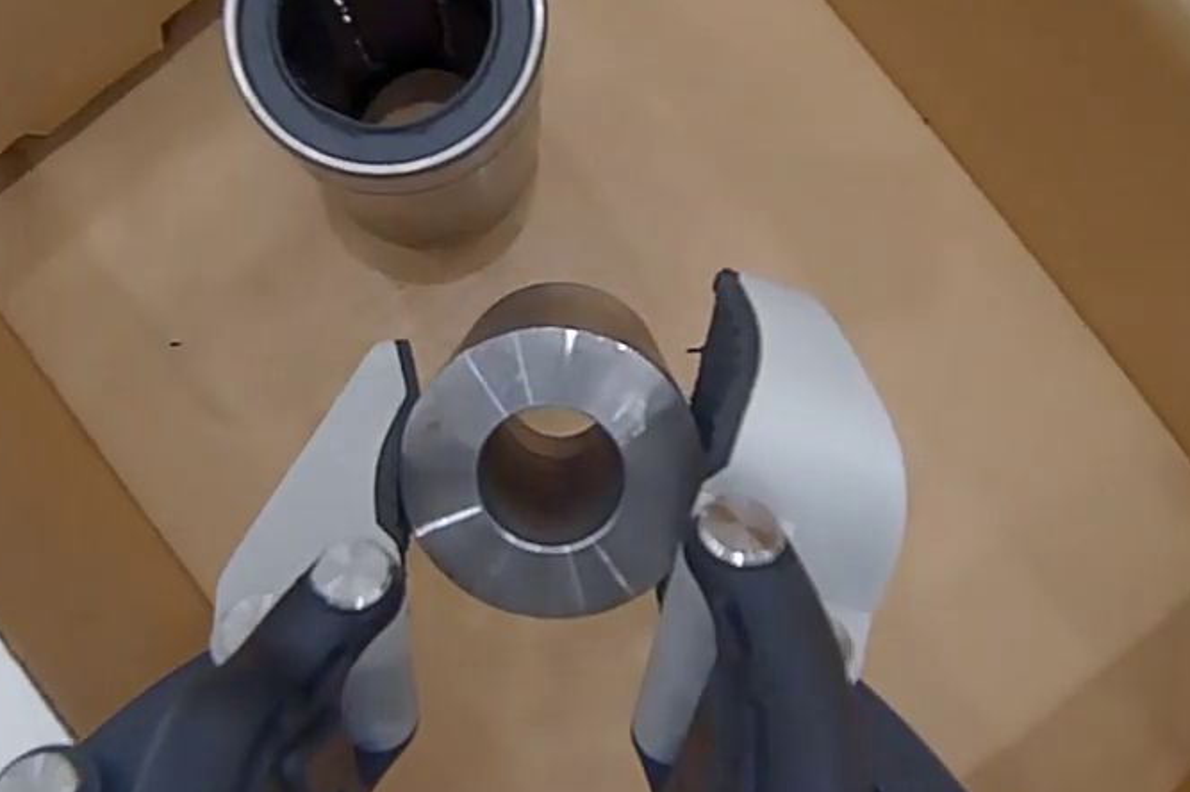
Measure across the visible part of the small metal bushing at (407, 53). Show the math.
Physical size: about 4.8 cm
Opposite edges: (227, 40), (538, 63)
Apparent size = sqrt((538 - 227)^2 + (63 - 40)^2) = 312 px
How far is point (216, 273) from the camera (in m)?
0.20
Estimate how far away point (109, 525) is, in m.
0.18
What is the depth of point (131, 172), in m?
0.20
